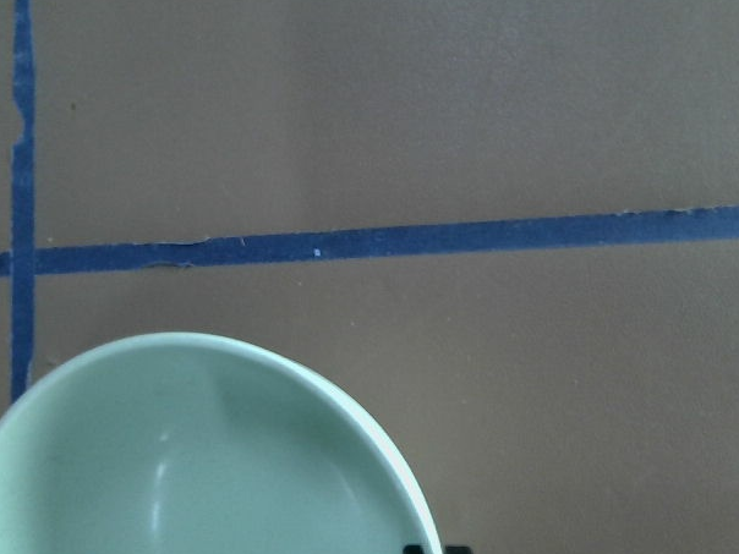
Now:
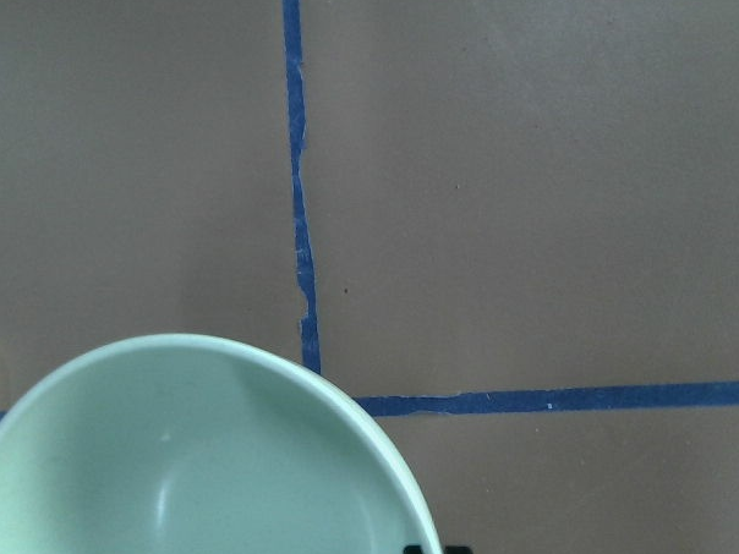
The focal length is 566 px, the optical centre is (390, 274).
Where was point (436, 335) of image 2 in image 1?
[183, 164]
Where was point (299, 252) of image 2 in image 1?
[17, 57]
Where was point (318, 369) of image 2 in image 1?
[31, 211]
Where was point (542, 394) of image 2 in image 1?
[309, 238]
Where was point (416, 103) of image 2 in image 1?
out of view
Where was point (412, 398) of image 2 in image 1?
[148, 245]
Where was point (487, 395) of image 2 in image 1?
[242, 241]
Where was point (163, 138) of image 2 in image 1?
out of view
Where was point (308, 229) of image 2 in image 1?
[33, 27]
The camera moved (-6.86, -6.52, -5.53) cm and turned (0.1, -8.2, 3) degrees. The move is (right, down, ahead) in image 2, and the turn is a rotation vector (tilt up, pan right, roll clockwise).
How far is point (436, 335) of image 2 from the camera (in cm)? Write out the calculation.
Match in image 1: (183, 164)
Lens distortion: small
Without the rotation = (183, 164) rotated by (-0.1, 8.2, -3) degrees = (266, 178)
Parallax in x = 266 - 436 = -170 px
Pixels from centre = 266 - 390 = -124 px
Depth = (focal length * move right - pixels from centre * move ahead) / parallax = (566 * (-6.86) - (-124) * (-5.53)) / (-170) = (-3882.76 - 685.72) / (-170) = -4568.48 / (-170) = 26.9 cm
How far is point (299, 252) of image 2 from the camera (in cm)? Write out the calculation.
Match in image 1: (17, 57)
Lens distortion: small
Without the rotation = (17, 57) rotated by (-0.1, 8.2, -3) degrees = (114, 91)
Parallax in x = 114 - 299 = -185 px
Pixels from centre = 114 - 390 = -276 px
Depth = (focal length * move right - pixels from centre * move ahead) / parallax = (566 * (-6.86) - (-276) * (-5.53)) / (-185) = (-3882.76 - 1526.28) / (-185) = -5409.04 / (-185) = 29.2 cm
